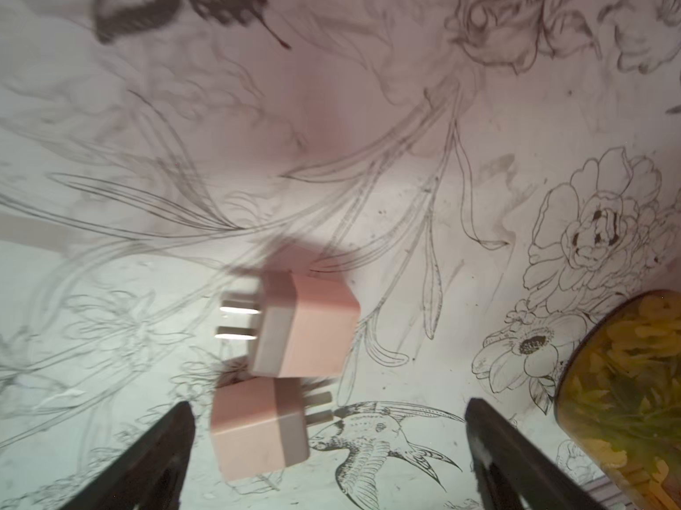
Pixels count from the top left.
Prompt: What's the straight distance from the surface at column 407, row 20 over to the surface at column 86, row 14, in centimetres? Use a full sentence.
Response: The surface at column 407, row 20 and the surface at column 86, row 14 are 12.0 centimetres apart.

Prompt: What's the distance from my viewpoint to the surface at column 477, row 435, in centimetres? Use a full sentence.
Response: Relative to the camera, the surface at column 477, row 435 sits at a depth of 9.2 centimetres.

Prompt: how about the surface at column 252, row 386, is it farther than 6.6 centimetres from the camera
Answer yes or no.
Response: yes

